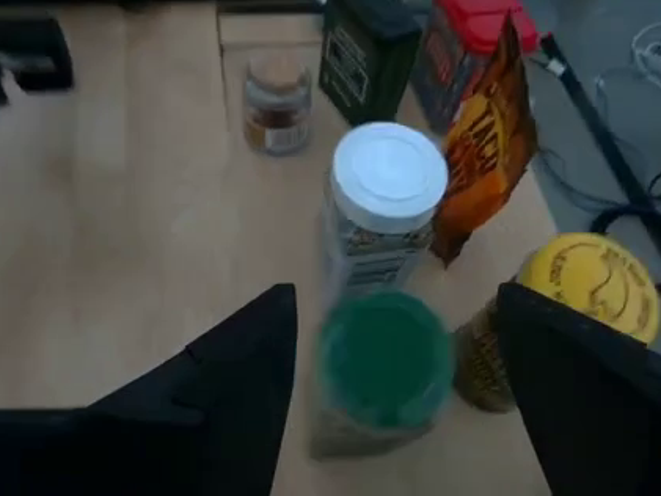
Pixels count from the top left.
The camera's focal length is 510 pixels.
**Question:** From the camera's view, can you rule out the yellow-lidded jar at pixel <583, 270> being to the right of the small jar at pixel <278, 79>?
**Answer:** no

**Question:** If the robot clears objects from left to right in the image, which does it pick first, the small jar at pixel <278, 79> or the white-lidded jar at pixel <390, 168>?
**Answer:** the small jar

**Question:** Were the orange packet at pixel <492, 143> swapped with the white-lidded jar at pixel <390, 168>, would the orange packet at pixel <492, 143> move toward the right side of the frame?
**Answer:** no

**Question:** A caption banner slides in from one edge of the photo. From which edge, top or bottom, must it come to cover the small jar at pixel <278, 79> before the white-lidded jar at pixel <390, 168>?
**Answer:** top

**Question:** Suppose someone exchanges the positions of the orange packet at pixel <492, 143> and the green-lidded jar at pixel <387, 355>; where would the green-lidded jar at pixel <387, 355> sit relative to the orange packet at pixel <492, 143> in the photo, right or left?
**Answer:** right

